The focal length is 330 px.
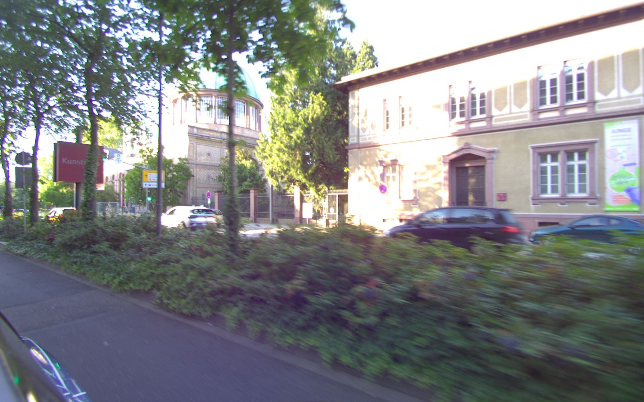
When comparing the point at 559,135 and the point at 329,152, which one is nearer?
the point at 559,135

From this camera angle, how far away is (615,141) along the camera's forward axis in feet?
50.7

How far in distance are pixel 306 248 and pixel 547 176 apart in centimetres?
1339

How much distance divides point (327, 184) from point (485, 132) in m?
11.8

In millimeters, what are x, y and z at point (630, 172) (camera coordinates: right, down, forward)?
(14169, -1211, 15116)

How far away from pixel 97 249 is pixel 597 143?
66.8ft

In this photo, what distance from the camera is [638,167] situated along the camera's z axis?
14932mm

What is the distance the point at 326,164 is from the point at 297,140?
14.9ft

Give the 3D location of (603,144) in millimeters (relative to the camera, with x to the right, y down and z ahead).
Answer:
(13458, -2540, 15716)

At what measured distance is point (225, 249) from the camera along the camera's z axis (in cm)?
781

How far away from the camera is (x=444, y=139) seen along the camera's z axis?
66.1 feet

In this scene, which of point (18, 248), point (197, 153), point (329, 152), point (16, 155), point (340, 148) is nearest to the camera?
point (18, 248)

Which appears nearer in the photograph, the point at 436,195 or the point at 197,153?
the point at 436,195

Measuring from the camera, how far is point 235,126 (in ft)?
17.7

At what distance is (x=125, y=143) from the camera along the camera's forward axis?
1835 inches

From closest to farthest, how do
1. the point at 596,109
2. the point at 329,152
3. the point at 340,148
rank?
1. the point at 596,109
2. the point at 329,152
3. the point at 340,148

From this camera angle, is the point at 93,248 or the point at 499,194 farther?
the point at 499,194

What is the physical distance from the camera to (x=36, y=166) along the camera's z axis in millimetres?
12806

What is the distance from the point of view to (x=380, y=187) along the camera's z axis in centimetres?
1998

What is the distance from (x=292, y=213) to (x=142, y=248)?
4217cm

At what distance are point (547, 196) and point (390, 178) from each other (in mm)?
8747

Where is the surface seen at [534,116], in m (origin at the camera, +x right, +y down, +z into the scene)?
(11.32, -4.22, 17.39)

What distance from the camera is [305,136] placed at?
75.4 feet
